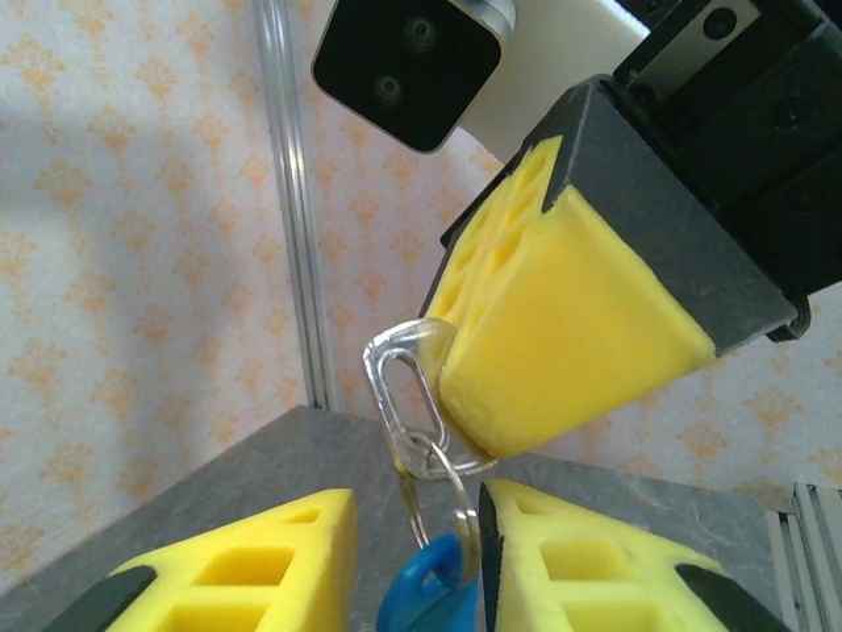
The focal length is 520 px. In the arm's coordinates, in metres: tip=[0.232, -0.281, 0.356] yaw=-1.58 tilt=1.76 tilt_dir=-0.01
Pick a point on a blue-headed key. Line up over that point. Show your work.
Blue-headed key: pixel (426, 591)
Spot straight below the gripper: (421, 508)
Offset right in the image ≈ 0.000 m
Offset up in the image ≈ -0.014 m
Image right, in the arm's axes = (cos(yaw), sin(yaw)) = (cos(-1.58), sin(-1.58)) = (-0.009, -1.000)
Image up, in the arm's axes = (-sin(yaw), cos(yaw)) = (1.000, -0.009)
Move = offset right · image right + offset up · image up = 0.000 · (-0.009, -1.000) + (-0.014) · (1.000, -0.009) = (-0.014, 0.000) m
Goal = tip + move = (0.232, -0.281) + (-0.014, 0.000) = (0.218, -0.281) m
Distance to move = √((-0.014)² + 0.000²) = 0.014 m
Lined up to begin with (within 0.02 m)? 0.014 < 0.02, so yes
